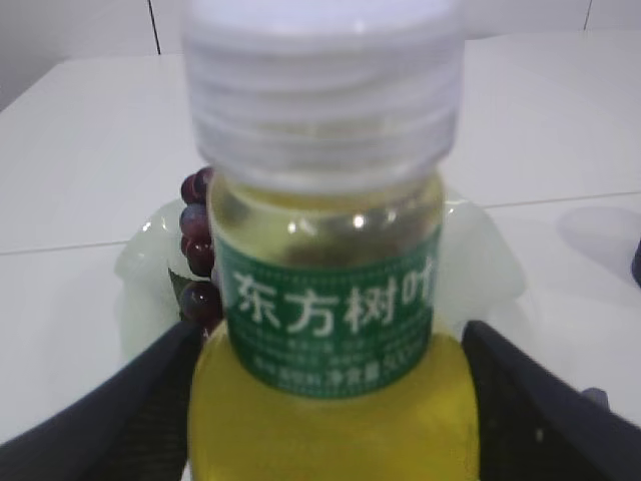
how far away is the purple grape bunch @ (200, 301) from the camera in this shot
About 0.24 meters.
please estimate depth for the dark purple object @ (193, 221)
0.24 meters or so.
